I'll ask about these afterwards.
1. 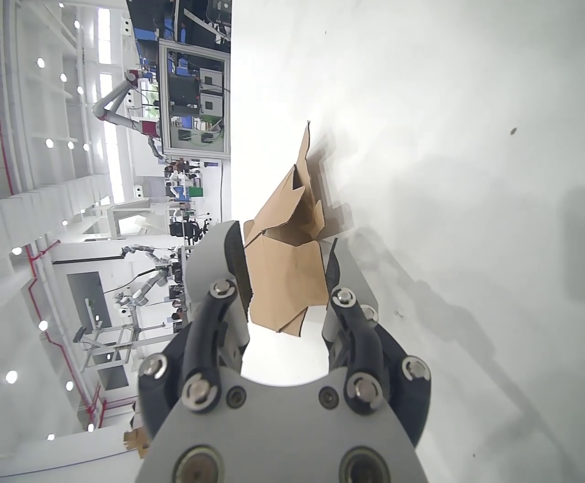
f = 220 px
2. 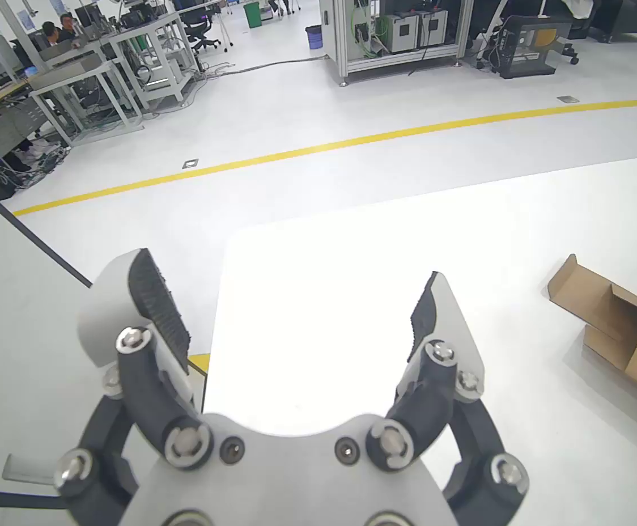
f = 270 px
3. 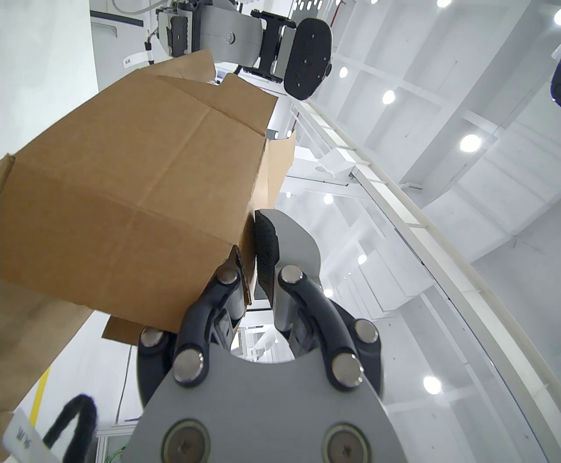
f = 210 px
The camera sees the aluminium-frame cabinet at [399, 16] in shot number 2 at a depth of 2389 millimetres.
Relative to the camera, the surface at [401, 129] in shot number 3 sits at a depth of 4779 millimetres.
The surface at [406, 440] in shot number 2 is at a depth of 63 millimetres.
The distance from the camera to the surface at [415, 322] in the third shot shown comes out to 4824 millimetres.
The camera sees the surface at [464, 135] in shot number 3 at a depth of 4117 millimetres.
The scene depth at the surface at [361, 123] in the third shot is 5733 millimetres.
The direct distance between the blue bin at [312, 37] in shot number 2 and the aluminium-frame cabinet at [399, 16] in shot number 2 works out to 1710 millimetres.
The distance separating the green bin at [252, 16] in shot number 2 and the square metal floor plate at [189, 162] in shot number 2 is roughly 5952 millimetres.
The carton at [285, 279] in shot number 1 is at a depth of 154 millimetres.
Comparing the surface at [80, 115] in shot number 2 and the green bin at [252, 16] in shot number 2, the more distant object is the green bin at [252, 16] in shot number 2.
